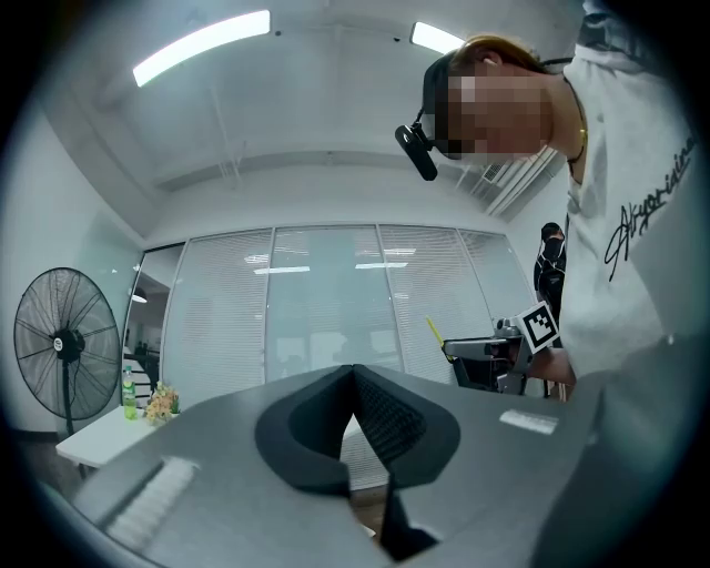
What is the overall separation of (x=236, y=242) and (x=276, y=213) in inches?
21.84

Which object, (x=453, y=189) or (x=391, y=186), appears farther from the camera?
(x=453, y=189)

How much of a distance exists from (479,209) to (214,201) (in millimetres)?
4208

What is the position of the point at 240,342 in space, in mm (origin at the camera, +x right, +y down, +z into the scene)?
(-966, 497, 1180)

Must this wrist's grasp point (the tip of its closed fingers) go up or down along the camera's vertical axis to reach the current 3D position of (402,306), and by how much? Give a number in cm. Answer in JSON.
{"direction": "down", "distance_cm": 17.1}

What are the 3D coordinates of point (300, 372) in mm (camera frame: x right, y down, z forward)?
(-435, 693, 1161)

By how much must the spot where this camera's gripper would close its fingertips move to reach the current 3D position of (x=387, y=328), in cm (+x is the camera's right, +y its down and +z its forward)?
(26.2, 34.9, 129.1)

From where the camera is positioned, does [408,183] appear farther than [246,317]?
Yes

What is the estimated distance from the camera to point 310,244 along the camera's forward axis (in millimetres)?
1645

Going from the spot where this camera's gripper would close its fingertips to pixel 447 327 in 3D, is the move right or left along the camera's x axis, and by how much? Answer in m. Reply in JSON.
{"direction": "right", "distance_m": 0.883}

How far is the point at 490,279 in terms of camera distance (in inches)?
72.68

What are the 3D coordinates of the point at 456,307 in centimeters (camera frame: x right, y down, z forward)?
(105.0, 26.6, 159.2)

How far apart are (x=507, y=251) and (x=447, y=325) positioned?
194.1 cm

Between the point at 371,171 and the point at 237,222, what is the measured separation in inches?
80.55

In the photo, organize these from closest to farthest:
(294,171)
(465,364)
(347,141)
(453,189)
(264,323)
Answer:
(465,364)
(264,323)
(347,141)
(294,171)
(453,189)

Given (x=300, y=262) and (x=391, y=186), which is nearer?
(x=300, y=262)

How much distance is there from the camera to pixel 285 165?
2.12 metres

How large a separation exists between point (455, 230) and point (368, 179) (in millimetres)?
1454

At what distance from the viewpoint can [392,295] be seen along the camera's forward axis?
153.9 centimetres

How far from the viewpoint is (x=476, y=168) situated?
7.476ft

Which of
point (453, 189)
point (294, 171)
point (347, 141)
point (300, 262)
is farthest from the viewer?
point (453, 189)

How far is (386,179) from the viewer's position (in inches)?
90.83

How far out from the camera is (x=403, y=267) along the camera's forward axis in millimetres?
1689

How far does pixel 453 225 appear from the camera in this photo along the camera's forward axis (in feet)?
6.90

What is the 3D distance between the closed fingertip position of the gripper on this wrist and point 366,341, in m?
1.30

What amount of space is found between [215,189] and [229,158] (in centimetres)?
56.5

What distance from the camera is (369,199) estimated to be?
6.706ft
